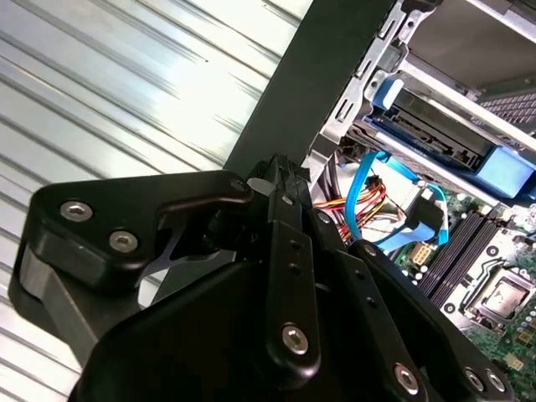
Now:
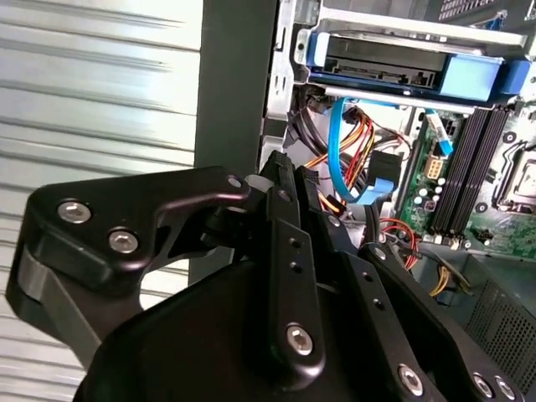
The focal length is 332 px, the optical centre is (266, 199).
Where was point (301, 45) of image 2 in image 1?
[374, 83]
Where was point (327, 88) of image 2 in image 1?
[379, 133]
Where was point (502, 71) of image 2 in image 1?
[533, 178]
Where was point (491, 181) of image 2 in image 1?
[465, 285]
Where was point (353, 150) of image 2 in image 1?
[358, 209]
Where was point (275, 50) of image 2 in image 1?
[354, 76]
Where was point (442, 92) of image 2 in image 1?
[478, 175]
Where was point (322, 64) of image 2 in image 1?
[387, 107]
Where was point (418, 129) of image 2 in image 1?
hidden
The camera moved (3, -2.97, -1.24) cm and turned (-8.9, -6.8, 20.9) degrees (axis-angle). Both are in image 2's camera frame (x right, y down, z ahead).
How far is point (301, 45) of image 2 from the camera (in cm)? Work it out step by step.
Match in image 1: (374, 83)
Lens distortion: small
With the camera's turn undone = (374, 83) rotated by (8.9, 6.8, -20.9) degrees = (364, -28)
Disparity in y = -28 - 45 = -73 px
Pixels from centre = -28 - 199 = -227 px
Depth = (focal length × move down - pixels from centre × move ahead) / disparity = (332 × (-2.97) - (-227) × (-1.24)) / (-73) = (-986.04 - 281.48) / (-73) = -1267.52 / (-73) = 17.4 cm
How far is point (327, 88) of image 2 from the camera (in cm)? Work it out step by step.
Match in image 1: (379, 133)
Lens distortion: small
With the camera's turn undone = (379, 133) rotated by (8.9, 6.8, -20.9) degrees = (387, 26)
Disparity in y = 26 - 88 = -62 px
Pixels from centre = 26 - 199 = -173 px
Depth = (focal length × move down - pixels from centre × move ahead) / disparity = (332 × (-2.97) - (-173) × (-1.24)) / (-62) = (-986.04 - 214.52) / (-62) = -1200.56 / (-62) = 19.4 cm
